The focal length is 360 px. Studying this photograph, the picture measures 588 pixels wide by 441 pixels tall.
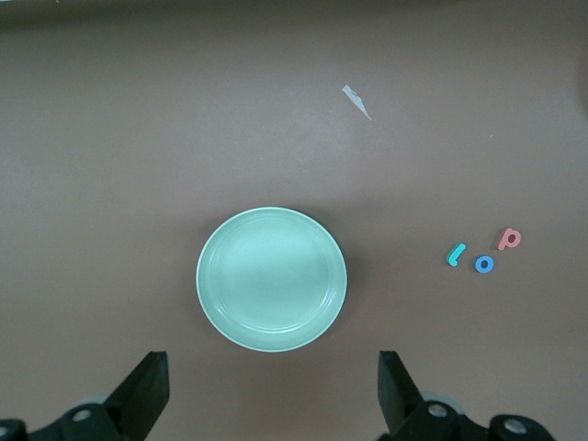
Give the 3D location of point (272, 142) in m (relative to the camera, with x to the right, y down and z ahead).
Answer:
(-0.032, -0.107, 0.465)

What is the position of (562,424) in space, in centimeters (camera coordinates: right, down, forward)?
(39.8, 30.0, 53.0)

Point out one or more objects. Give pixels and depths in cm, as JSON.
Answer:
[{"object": "green plate", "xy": [272, 278], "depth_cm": 48.8}]

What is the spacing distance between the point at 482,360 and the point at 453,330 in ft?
0.218

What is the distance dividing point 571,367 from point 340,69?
0.539 m

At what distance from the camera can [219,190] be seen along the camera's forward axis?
1.556ft

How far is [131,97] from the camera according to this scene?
1.493 feet

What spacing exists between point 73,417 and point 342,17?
0.479m

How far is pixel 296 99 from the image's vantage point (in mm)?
457

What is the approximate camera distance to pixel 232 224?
1.520 ft

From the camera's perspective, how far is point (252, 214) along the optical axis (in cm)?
46.0

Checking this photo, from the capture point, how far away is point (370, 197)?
0.477 meters

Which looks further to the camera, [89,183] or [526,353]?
[526,353]

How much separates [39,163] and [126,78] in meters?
0.163

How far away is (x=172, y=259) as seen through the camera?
488mm

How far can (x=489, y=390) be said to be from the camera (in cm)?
52.1

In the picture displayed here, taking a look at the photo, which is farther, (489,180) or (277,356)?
(277,356)
